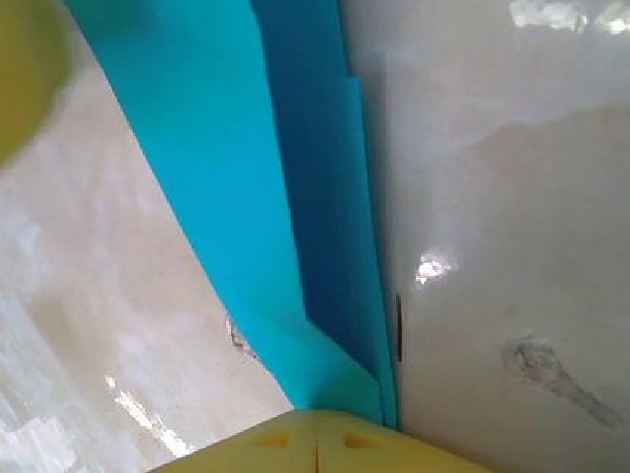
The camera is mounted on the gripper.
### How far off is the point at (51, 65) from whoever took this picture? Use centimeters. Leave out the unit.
6.0

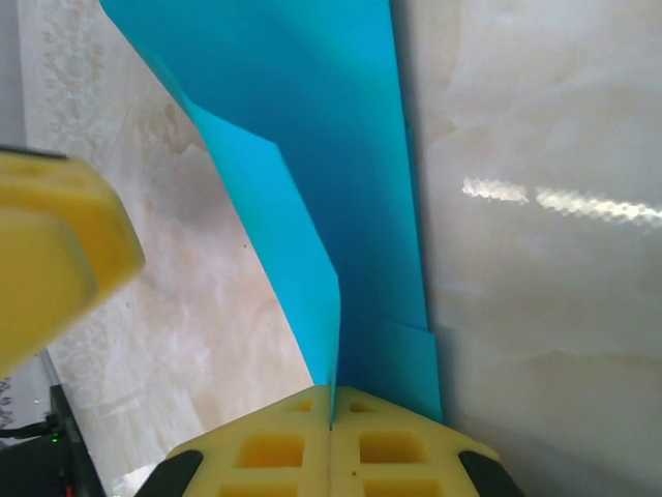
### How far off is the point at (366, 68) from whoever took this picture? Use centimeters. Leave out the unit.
8.2

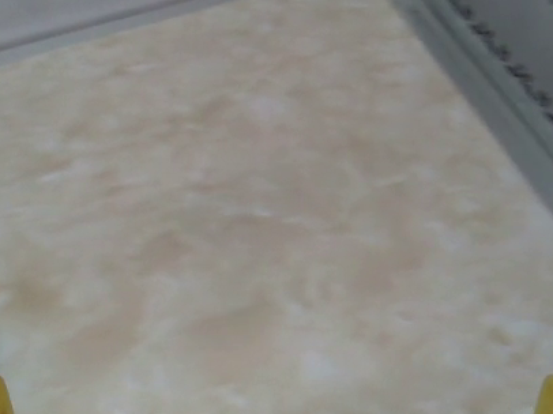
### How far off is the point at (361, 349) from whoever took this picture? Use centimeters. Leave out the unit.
31.6

